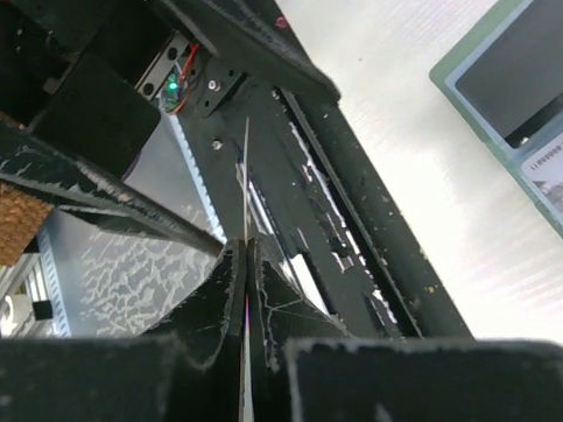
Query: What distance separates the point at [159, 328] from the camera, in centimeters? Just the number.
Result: 8.2
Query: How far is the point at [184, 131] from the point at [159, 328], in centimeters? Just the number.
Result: 42.6
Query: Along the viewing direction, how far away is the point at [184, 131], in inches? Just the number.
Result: 19.3
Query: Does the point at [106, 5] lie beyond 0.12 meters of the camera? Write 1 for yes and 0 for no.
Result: 1
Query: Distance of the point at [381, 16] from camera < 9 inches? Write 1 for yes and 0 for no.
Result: 0
